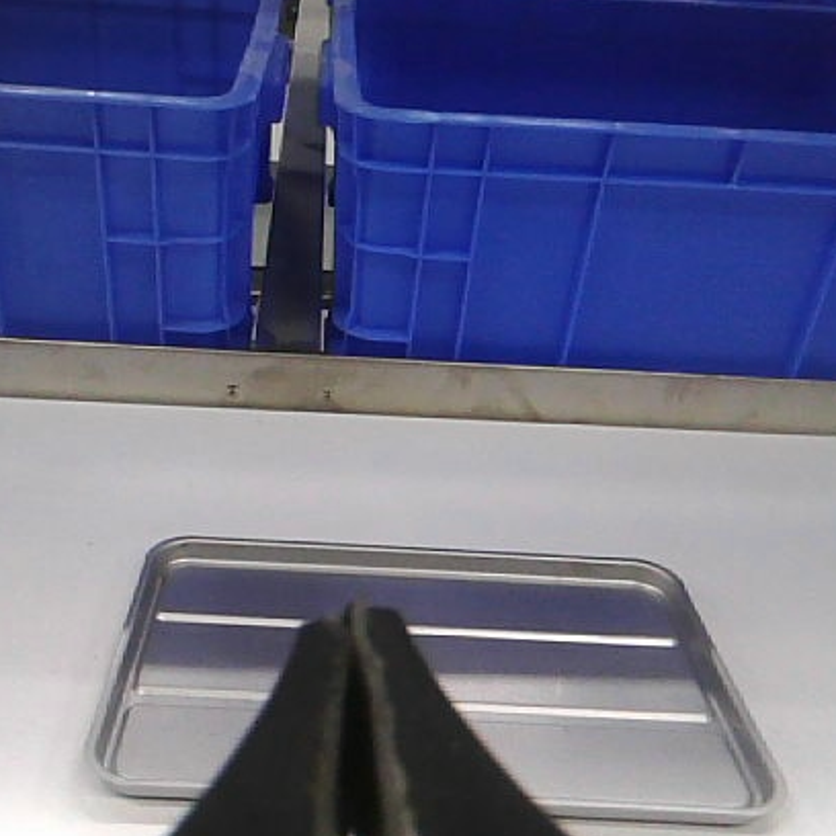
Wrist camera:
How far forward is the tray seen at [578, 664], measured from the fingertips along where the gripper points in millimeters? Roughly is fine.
232 millimeters

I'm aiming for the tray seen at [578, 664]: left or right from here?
Right

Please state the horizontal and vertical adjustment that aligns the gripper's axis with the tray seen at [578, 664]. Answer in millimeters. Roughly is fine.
Right by 92 millimeters and down by 156 millimeters

